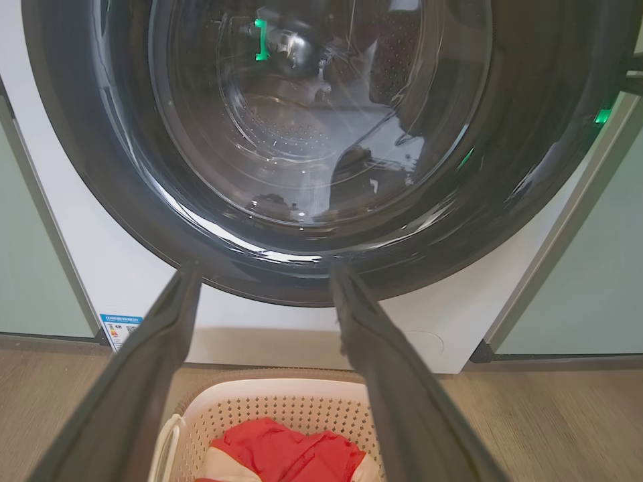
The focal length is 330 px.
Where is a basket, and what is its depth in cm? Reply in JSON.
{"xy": [263, 401], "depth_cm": 45.4}
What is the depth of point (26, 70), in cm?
30.4
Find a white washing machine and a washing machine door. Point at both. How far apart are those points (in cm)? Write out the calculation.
White washing machine: pixel (117, 274), depth ≈ 45.6 cm
Washing machine door: pixel (117, 167), depth ≈ 33.7 cm
Offset across the image ≈ 13.8 cm
Depth offset = 45.6 − 33.7 = 11.9 cm
Total distance = √(offset across the image² + depth offset²) = √(13.8² + 11.9²) = 18.2 cm
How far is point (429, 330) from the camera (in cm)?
50.1
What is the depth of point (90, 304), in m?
0.503
